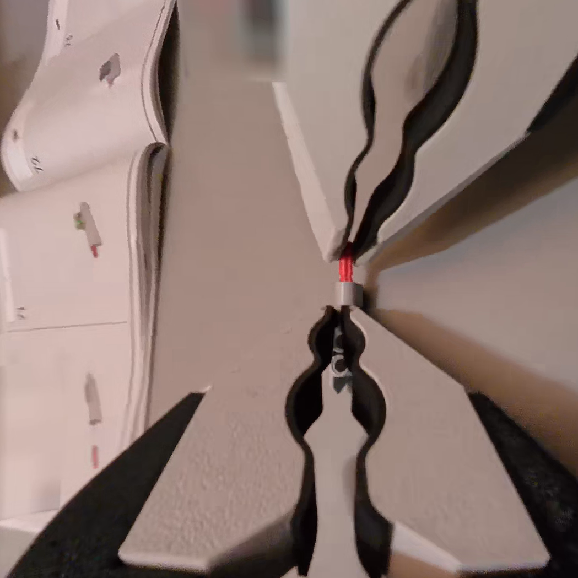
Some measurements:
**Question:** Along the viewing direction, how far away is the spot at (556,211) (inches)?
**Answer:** 5.2

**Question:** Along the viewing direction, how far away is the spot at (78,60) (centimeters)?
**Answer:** 30.6

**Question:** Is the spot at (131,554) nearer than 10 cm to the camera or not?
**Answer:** Yes.

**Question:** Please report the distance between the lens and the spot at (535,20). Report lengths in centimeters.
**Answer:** 9.0

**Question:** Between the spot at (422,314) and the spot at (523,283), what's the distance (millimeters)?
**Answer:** 33

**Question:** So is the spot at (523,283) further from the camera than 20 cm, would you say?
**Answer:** No.

